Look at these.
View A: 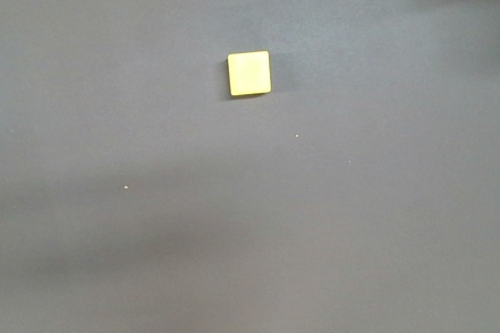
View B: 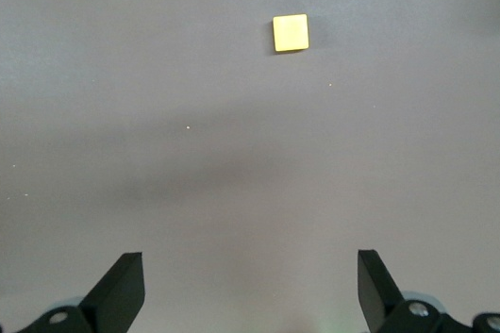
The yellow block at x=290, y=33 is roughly five centimetres across.
